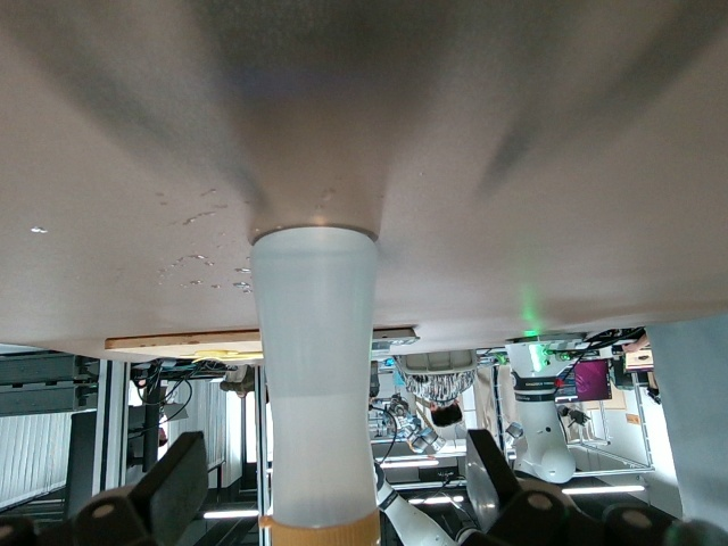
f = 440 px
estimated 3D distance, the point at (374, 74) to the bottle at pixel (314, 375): 6.0 inches
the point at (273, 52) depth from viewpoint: 4.0 inches
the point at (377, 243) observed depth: 10.2 inches
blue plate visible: No
